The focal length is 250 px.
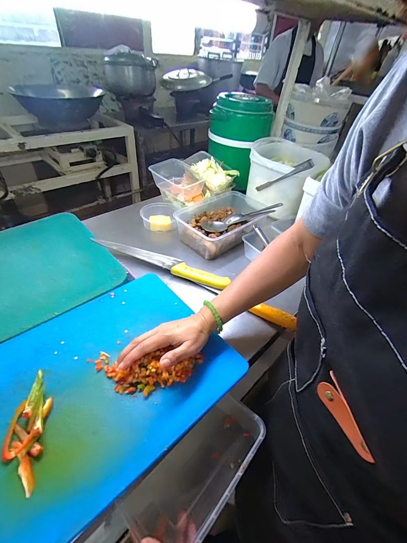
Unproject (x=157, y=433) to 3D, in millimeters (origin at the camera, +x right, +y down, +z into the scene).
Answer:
(-63, 223, 339)

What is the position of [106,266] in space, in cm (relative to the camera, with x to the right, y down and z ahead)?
(-22.0, -1.0, 56.6)

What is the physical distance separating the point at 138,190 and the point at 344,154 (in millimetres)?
1838

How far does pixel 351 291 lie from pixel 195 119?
2.289 metres

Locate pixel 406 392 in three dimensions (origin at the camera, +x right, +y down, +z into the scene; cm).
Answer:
(10.4, 6.2, 12.7)

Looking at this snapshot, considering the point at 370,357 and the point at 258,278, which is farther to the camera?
the point at 258,278

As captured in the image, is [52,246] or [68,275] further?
[52,246]

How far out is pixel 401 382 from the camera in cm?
12.9

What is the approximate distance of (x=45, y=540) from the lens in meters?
0.255

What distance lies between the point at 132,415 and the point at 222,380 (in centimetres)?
14.5

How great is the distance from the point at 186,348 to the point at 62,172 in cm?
176.9

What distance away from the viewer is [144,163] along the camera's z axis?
1.849m

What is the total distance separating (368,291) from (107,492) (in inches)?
14.04

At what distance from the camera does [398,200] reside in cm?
19.0

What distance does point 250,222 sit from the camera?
0.654 meters

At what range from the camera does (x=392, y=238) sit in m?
0.132

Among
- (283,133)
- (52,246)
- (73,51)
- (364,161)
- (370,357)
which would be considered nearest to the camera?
(370,357)

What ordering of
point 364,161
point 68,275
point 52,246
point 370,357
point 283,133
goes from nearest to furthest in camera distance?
1. point 370,357
2. point 364,161
3. point 68,275
4. point 52,246
5. point 283,133

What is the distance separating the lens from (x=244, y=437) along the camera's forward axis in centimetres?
44.6

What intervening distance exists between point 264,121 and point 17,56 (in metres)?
1.415

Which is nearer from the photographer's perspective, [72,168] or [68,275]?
[68,275]

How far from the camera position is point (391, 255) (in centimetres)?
13.3

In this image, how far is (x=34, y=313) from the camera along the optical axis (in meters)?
0.459
